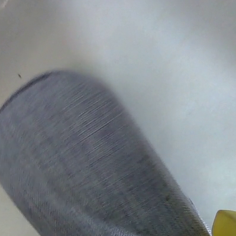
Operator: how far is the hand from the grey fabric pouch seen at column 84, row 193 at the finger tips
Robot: approximately 2.4cm
